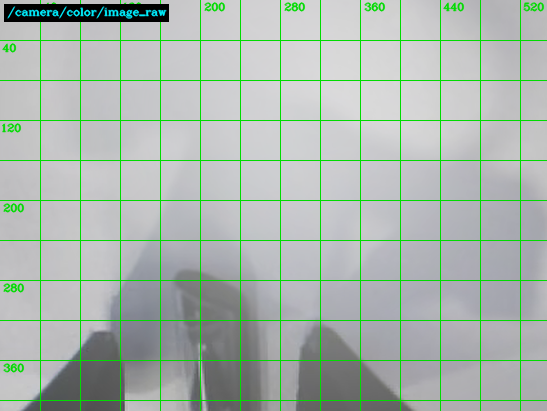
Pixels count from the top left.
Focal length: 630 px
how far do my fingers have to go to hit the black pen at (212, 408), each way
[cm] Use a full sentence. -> The hand-frame displacement from the fingertips to the black pen at (212, 408) is 0.1cm right, 0.8cm down and 0.8cm back.
